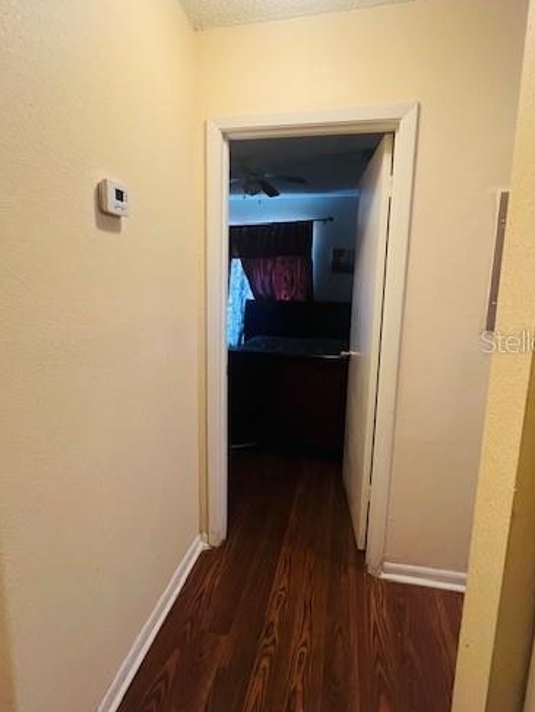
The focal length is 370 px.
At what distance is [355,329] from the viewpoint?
7.25 ft

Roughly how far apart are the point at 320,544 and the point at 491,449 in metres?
1.53

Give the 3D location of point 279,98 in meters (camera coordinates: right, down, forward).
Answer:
(0.05, -1.07, 1.49)

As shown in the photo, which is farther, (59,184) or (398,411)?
(398,411)

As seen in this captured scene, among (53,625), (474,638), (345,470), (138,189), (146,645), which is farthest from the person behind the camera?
(345,470)

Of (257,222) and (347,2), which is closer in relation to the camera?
(347,2)

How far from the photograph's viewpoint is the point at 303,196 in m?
4.31

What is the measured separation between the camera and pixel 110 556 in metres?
1.19

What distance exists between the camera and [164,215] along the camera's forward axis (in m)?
1.38

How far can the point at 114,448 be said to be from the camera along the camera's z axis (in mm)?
1163

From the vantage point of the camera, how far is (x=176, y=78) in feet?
4.53

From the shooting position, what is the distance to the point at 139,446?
4.30ft

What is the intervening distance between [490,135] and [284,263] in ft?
9.59

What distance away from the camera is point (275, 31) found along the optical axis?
1.45m

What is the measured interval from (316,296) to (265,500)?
2.68 m

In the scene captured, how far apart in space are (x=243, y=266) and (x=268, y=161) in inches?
55.1

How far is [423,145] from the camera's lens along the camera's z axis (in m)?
1.44

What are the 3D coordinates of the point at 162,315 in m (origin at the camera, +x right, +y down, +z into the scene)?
(-0.41, -0.16, 1.43)

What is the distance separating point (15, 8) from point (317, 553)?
87.6 inches

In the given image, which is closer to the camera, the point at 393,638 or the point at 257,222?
the point at 393,638

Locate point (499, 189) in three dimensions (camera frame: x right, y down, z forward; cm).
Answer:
(90, -65, 140)

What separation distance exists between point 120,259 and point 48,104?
1.36 feet

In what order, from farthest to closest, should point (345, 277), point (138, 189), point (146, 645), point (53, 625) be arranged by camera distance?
1. point (345, 277)
2. point (146, 645)
3. point (138, 189)
4. point (53, 625)
